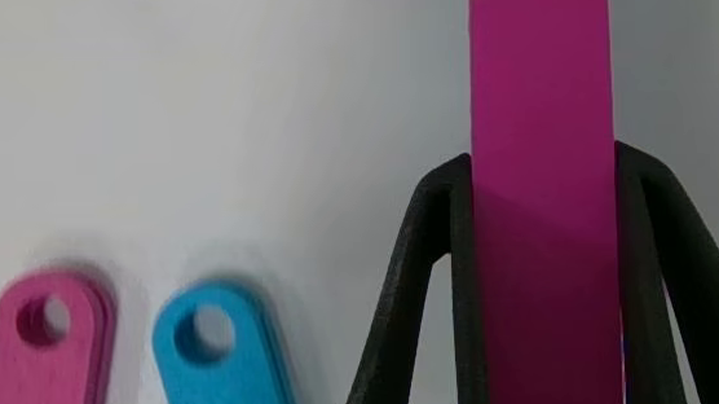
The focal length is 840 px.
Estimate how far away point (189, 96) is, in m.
0.149
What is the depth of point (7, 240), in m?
0.147
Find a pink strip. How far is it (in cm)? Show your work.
Pixel: (542, 65)
Edges: (470, 163), (615, 157)
Size in the image = √((615 − 470)² + (163 − 157)²) = 145 px
True size ≈ 2.0 cm
Depth = focal length × true size ÷ size in the image = 840 × 2.0 ÷ 145 = 11.6 cm
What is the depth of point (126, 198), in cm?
14.8
